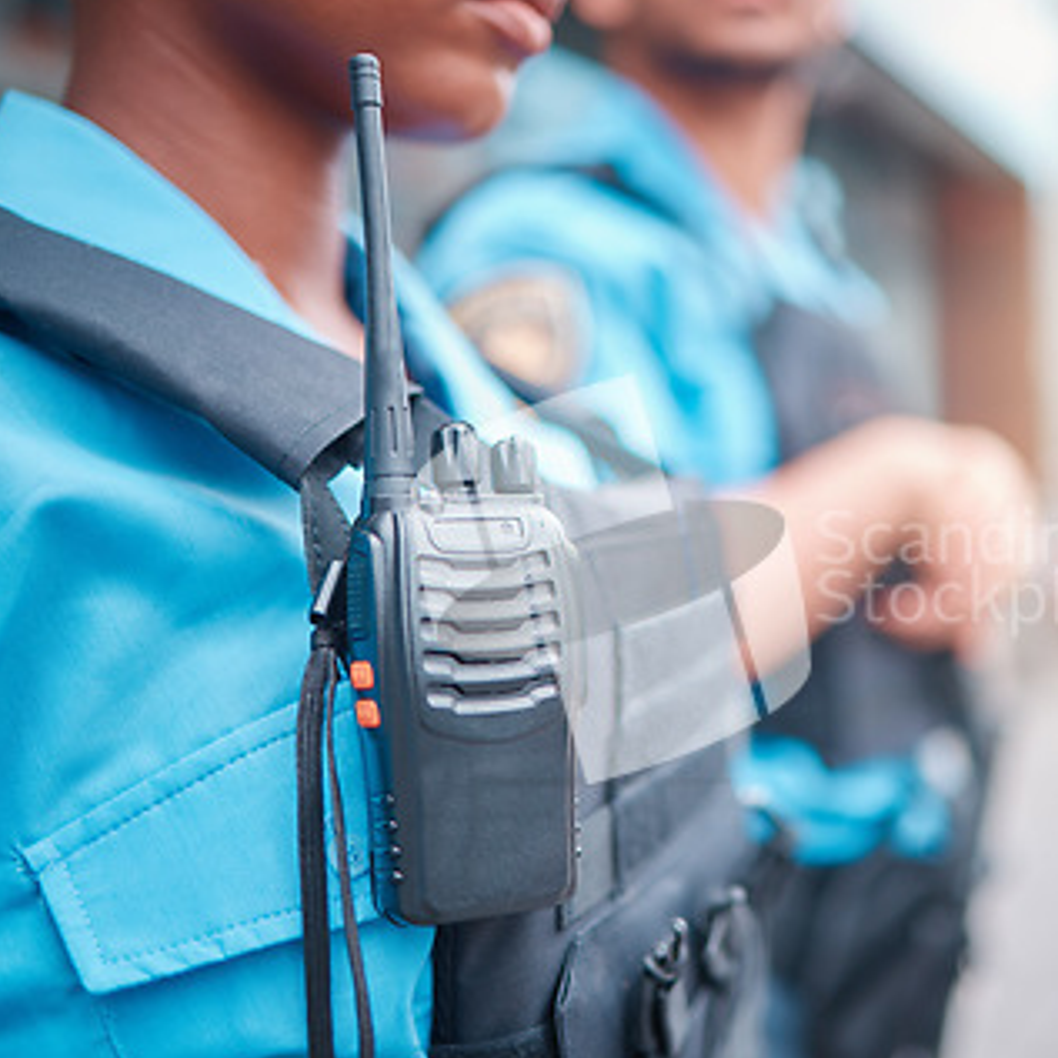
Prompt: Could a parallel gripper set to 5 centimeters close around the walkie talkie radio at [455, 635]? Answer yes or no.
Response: No.

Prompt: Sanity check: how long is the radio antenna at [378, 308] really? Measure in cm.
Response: I'd guess 13.4 centimeters.

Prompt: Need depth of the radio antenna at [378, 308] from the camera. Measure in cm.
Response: I'd say 55.1 centimeters.

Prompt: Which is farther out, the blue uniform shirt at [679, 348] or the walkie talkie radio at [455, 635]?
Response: The more distant is the blue uniform shirt.

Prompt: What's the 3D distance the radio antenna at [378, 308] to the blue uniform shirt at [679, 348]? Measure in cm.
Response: They're about 37.0 centimeters apart.

